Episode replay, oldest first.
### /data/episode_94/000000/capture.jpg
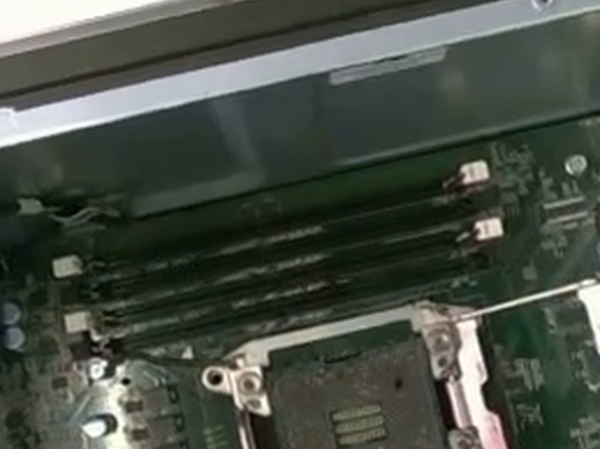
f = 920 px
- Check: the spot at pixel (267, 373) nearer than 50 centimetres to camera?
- Yep.
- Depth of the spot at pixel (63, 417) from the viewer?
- It's 33.3 centimetres away.
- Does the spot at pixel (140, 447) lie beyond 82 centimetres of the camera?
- Nope.
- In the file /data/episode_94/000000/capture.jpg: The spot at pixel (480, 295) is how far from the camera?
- I'd say 33.2 centimetres.
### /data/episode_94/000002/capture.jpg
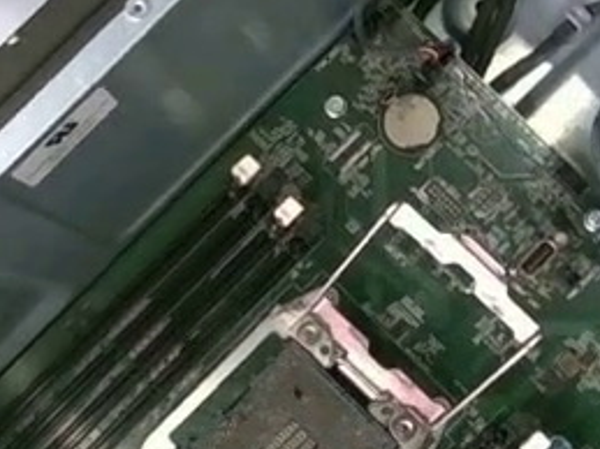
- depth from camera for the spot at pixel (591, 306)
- That's 32.2 centimetres.
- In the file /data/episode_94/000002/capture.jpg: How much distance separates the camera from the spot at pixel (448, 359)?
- It's about 32.1 centimetres away.
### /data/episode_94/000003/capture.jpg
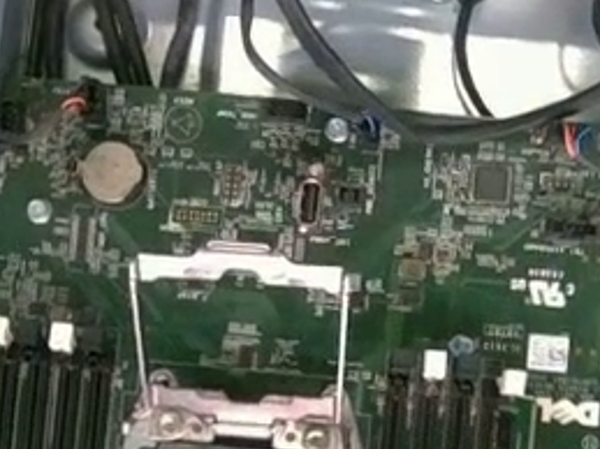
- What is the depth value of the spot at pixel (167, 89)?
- Around 30.8 centimetres.
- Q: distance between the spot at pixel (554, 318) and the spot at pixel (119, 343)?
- Around 14.1 centimetres, point to point.
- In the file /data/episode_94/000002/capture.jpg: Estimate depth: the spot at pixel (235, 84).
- About 29.3 centimetres.
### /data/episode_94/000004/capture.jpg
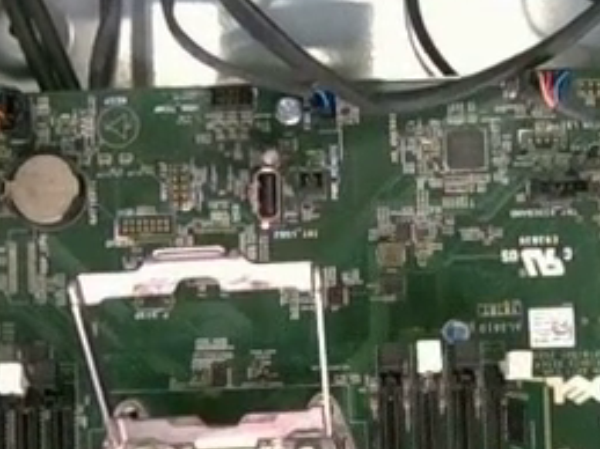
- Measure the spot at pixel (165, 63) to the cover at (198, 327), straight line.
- That's roughly 8.5 centimetres.
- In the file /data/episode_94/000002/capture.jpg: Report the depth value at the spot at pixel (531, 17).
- Estimated at 35.5 centimetres.
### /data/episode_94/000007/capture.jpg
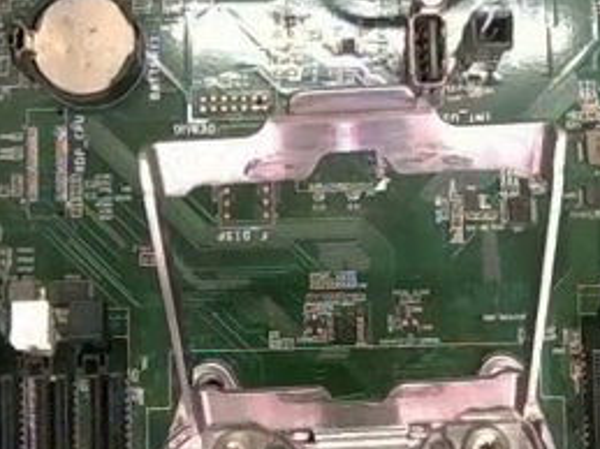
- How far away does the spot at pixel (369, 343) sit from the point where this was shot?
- Looks like 17.5 centimetres.
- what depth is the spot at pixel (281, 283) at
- Roughly 17.7 centimetres from the viewpoint.
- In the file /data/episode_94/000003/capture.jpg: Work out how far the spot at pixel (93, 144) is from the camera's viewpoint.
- Maybe 30.6 centimetres.
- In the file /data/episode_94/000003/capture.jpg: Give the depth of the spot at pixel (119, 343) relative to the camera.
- About 29.7 centimetres from the camera.
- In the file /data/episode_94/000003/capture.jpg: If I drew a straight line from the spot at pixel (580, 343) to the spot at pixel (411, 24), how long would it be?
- It's about 12.3 centimetres.
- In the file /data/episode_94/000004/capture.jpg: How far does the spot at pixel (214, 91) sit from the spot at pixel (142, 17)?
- ~4.1 centimetres
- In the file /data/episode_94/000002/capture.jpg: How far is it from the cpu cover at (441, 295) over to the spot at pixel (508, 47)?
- ~10.1 centimetres
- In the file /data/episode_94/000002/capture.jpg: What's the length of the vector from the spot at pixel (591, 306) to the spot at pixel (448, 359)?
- ~5.4 centimetres
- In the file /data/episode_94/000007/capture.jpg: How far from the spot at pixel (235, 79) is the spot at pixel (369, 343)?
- ~5.8 centimetres
